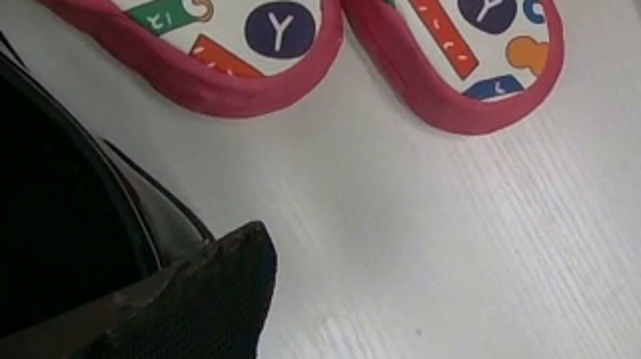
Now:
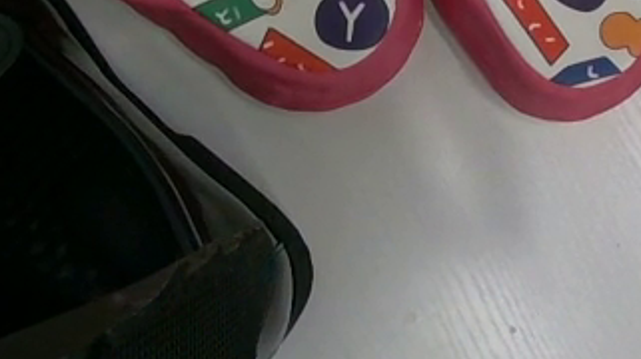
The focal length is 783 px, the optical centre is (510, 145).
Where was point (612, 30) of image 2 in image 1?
[516, 52]
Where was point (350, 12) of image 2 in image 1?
[279, 24]
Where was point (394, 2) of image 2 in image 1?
[320, 17]
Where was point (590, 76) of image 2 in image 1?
[497, 92]
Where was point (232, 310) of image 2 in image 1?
on the gripper
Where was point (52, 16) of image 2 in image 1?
out of view
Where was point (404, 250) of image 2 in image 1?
[317, 254]
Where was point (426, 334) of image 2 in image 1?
[337, 335]
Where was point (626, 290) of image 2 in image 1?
[523, 292]
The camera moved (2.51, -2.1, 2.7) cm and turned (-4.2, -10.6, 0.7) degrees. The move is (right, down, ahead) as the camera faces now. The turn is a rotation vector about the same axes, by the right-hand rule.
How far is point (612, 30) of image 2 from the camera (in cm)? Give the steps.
Same point in image 1: (516, 52)
Lens distortion: small
Corrected for the turn = (516, 52) rotated by (4.2, 10.6, -0.7) degrees = (662, -10)
Parallax in x = 662 - 612 = 50 px
Pixels from centre = 662 - 510 = 152 px
Depth = (focal length * move right - pixels from centre * move ahead) / parallax = (783 * 2.51 - 152 * 2.7) / 50 = (1965.33 - 410.4) / 50 = 1554.93 / 50 = 31.1 cm
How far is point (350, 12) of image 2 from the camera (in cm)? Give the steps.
Same point in image 1: (279, 24)
Lens distortion: small
Corrected for the turn = (279, 24) rotated by (4.2, 10.6, -0.7) degrees = (426, -28)
Parallax in x = 426 - 350 = 76 px
Pixels from centre = 426 - 510 = -84 px
Depth = (focal length * move right - pixels from centre * move ahead) / parallax = (783 * 2.51 - (-84) * 2.7) / 76 = (1965.33 - (-226.8)) / 76 = 2192.13 / 76 = 28.8 cm
